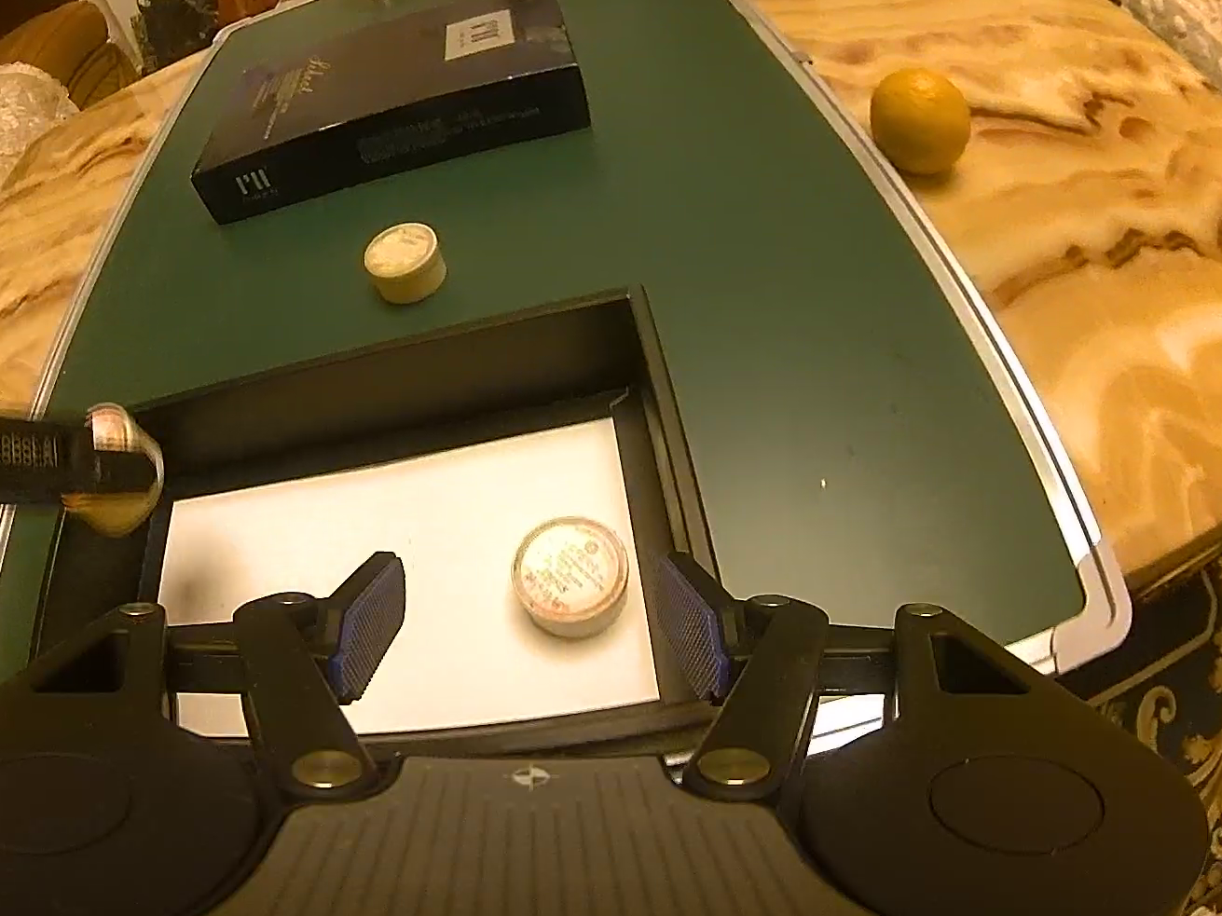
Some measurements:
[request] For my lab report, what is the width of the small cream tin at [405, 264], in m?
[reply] Approximately 0.040 metres.
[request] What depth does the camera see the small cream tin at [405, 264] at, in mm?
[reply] Approximately 344 millimetres.
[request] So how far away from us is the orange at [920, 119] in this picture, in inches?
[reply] Approximately 12.6 inches.
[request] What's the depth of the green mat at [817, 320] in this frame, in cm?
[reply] Approximately 29.9 centimetres.
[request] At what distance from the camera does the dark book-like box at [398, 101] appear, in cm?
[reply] Approximately 40.1 centimetres.
